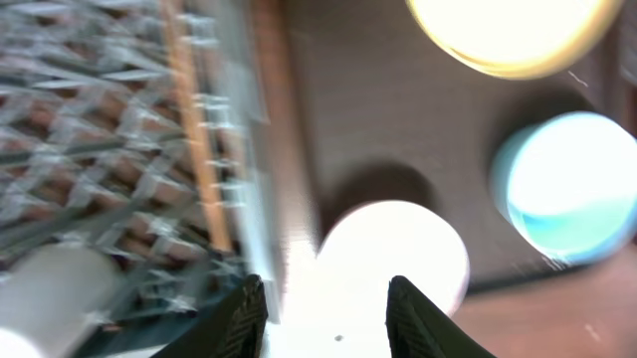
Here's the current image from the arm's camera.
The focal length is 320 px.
- lateral correction for the yellow plate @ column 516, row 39: Right by 0.17 meters
- remaining stroke from the fingertips to the yellow plate: 0.24 meters
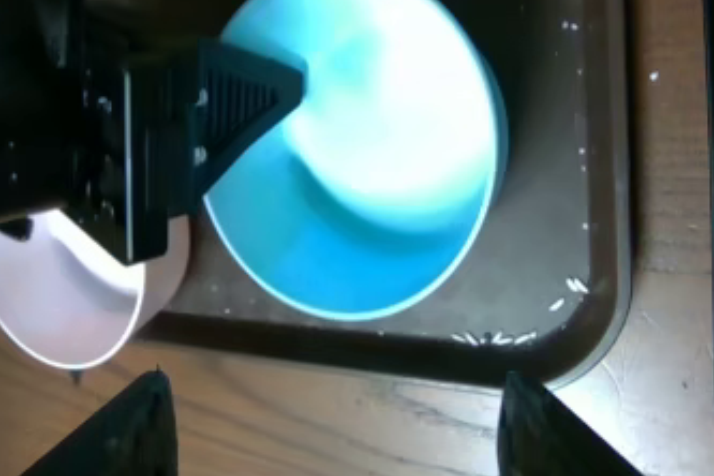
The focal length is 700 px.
- remaining stroke from the fingertips to the light blue bowl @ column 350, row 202: 0.18 meters
